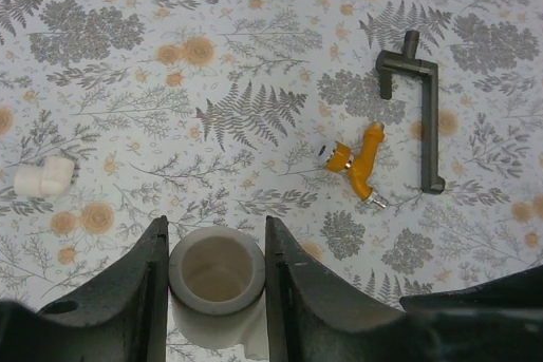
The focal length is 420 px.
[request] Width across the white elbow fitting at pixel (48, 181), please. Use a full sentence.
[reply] The physical width of the white elbow fitting at pixel (48, 181) comes out to 3.7 centimeters.
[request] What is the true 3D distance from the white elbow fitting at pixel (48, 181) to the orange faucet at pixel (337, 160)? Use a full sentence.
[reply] The orange faucet at pixel (337, 160) lies at a distance from the white elbow fitting at pixel (48, 181) of about 34.9 centimeters.
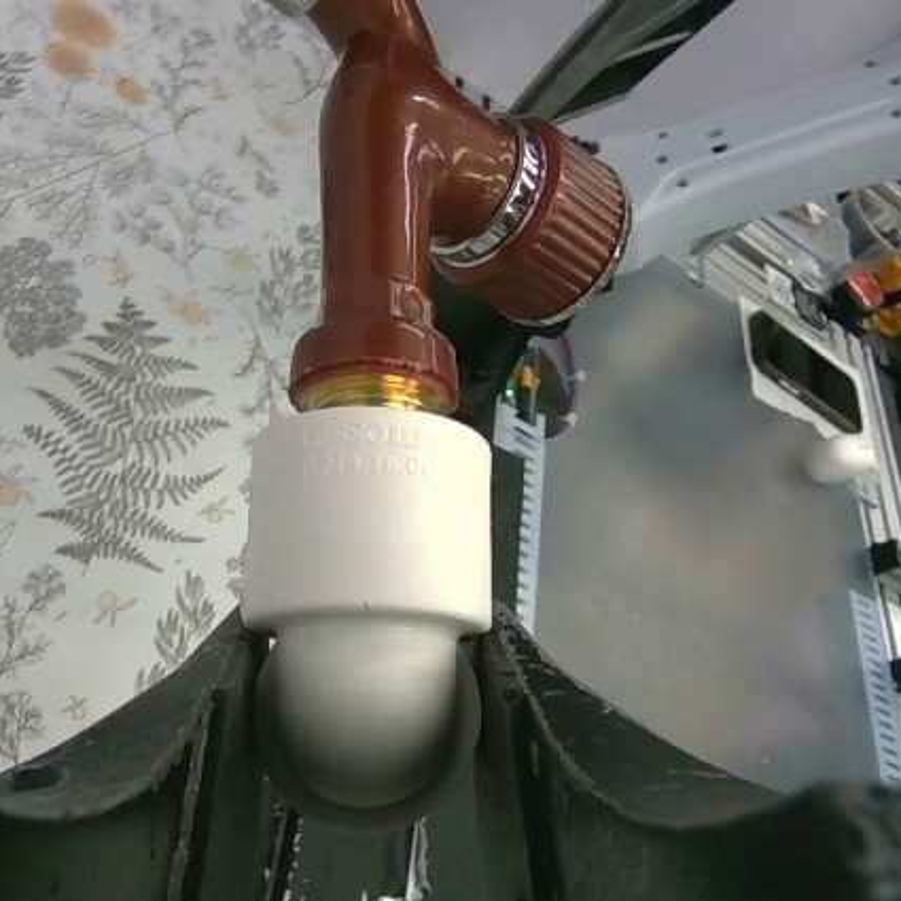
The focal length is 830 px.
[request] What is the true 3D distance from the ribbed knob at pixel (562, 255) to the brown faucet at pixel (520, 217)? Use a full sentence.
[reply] The brown faucet at pixel (520, 217) lies at a distance from the ribbed knob at pixel (562, 255) of about 1.3 centimeters.
